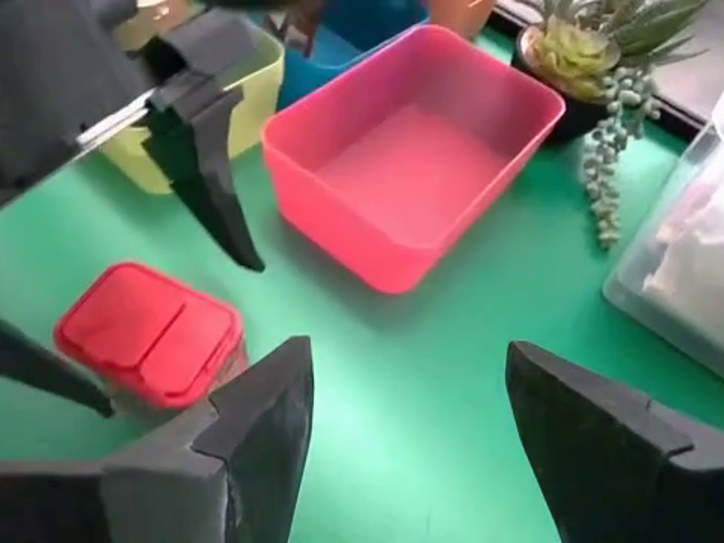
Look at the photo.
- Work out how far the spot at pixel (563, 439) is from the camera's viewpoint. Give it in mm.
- It's about 82 mm away.
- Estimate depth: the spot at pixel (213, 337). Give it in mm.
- It's about 195 mm away.
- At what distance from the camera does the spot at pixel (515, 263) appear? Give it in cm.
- 34.6 cm.
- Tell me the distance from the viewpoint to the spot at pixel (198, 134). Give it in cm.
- Roughly 18.5 cm from the viewpoint.
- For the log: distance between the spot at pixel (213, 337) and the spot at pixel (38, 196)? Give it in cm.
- I get 20.8 cm.
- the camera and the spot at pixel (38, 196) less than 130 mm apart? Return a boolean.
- false
